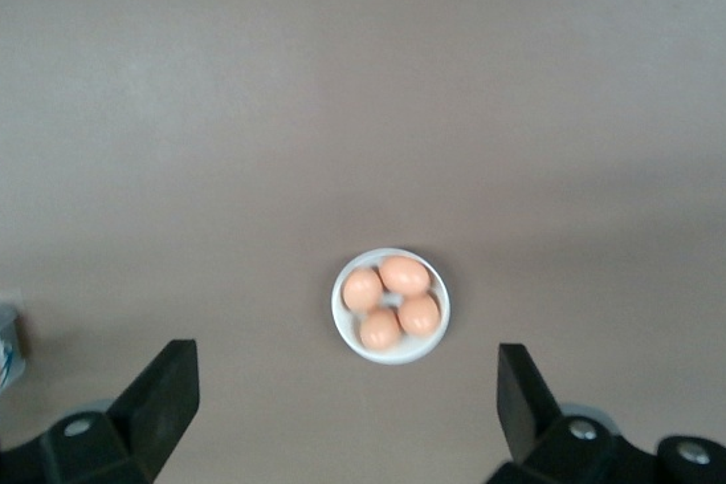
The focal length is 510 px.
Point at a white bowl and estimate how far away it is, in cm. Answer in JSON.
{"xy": [411, 348], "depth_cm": 53.0}
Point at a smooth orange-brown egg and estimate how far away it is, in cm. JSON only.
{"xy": [419, 317], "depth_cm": 51.8}
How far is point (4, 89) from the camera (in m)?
0.553
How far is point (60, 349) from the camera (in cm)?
58.7
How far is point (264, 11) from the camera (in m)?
0.535
